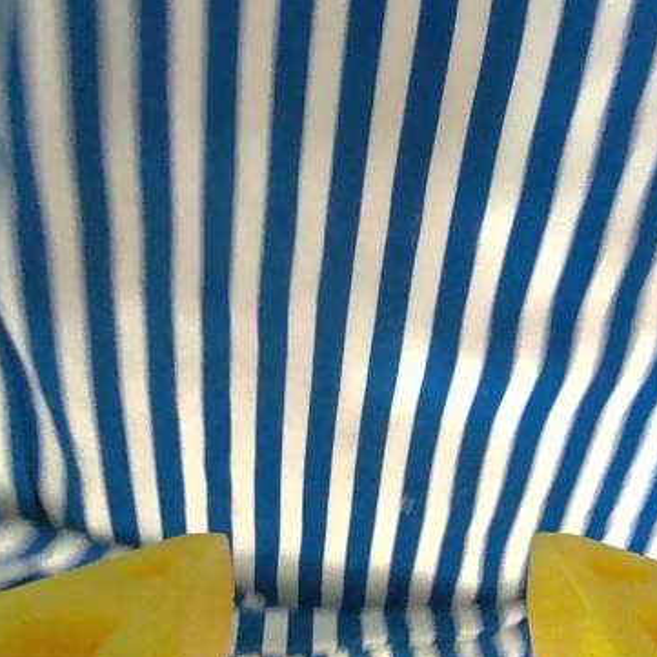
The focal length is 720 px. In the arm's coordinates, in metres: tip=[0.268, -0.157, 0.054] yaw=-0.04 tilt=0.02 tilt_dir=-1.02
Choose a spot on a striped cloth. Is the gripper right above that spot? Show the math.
Striped cloth: at (379, 222)
Where the gripper would land: (376, 400)
Error right in the picture: about 0.001 m
Error up in the picture: about 0.034 m
Picture right, in the arm's axes = (cos(yaw), sin(yaw)) = (cos(-0.04), sin(-0.04)) = (0.999, -0.040)
Picture up, in the arm's axes = (-sin(yaw), cos(yaw)) = (0.040, 0.999)
Move = error right * picture right + error up * picture up = 0.001 * (0.999, -0.040) + 0.034 * (0.040, 0.999) = (0.002, 0.034) m
New position = tip + move = (0.268, -0.157) + (0.002, 0.034) = (0.270, -0.123) m
Length of the move = sqrt(0.002^2 + 0.034^2) = 0.034 m
Lined up (within 0.02 m)? 0.034 >= 0.02, so no
